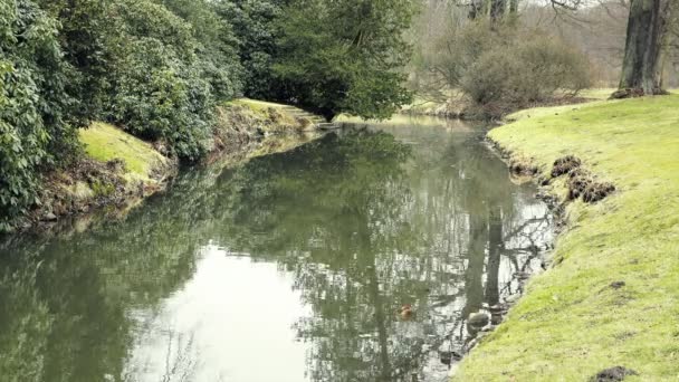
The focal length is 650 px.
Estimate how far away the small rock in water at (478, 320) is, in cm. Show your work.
Edges: (467, 319), (490, 319)
Actual size: about 35.4 cm
Apparent size = 490 - 467 = 23 px
Distance from the camera = focal length * actual size / apparent size = 650 * 35.4 / 23 = 1000.4 cm
